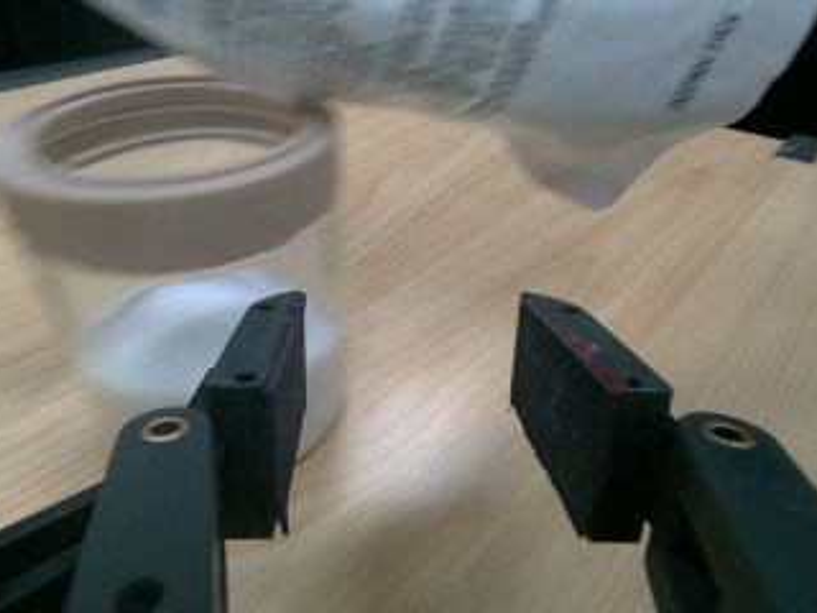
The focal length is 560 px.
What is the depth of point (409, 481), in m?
0.161
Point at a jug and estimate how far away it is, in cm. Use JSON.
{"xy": [164, 246], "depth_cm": 10.7}
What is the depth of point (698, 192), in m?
0.313
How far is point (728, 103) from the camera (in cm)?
11.8
